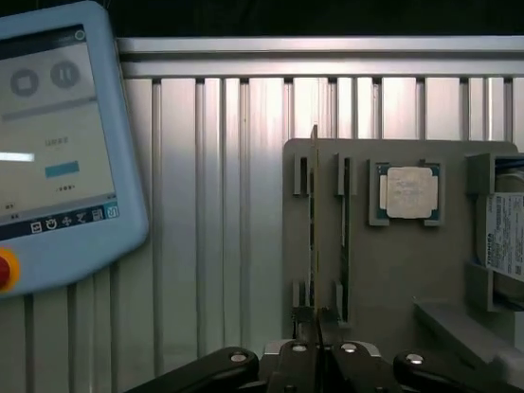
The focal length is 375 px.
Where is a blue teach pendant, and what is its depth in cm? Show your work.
Pixel: (48, 152)
Endpoints: (20, 15), (68, 283)
Size in pixels = √((68 - 20)² + (283 - 15)²) = 272 px
True size ≈ 22.3 cm
Depth = focal length × true size / size in pixels = 375 × 22.3 / 272 = 30.7 cm
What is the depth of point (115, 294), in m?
0.339
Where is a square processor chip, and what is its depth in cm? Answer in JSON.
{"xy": [409, 192], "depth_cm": 31.2}
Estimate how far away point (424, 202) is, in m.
0.313
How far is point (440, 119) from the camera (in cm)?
33.3
